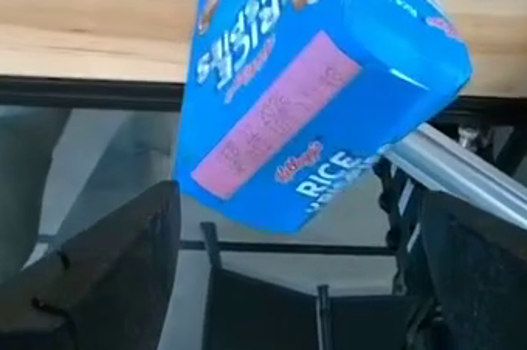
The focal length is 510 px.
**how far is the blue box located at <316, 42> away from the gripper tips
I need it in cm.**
3.7

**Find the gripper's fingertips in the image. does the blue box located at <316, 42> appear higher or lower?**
higher

